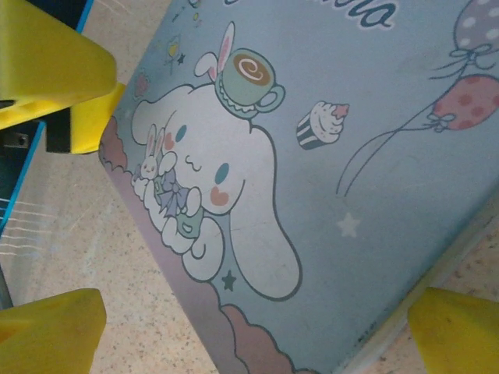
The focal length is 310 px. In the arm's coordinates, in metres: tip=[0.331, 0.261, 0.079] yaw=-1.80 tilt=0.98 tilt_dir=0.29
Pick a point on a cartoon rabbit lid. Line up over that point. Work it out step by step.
Cartoon rabbit lid: at (297, 165)
Where the gripper would land: (255, 303)
Gap right in the picture ≈ 0.022 m
Gap up in the picture ≈ 0.037 m
Picture right, in the arm's axes = (cos(yaw), sin(yaw)) = (cos(-1.80), sin(-1.80)) = (-0.227, -0.974)
Picture up, in the arm's axes = (-sin(yaw), cos(yaw)) = (0.974, -0.227)
Move = gap right · picture right + gap up · picture up = 0.022 · (-0.227, -0.974) + 0.037 · (0.974, -0.227) = (0.031, -0.030) m
New position = tip + move = (0.331, 0.261) + (0.031, -0.030) = (0.362, 0.231) m
Distance to move = √(0.031² + (-0.030)²) = 0.043 m
Lined up before moving (within 0.02 m)? 0.043 ≥ 0.02, so no
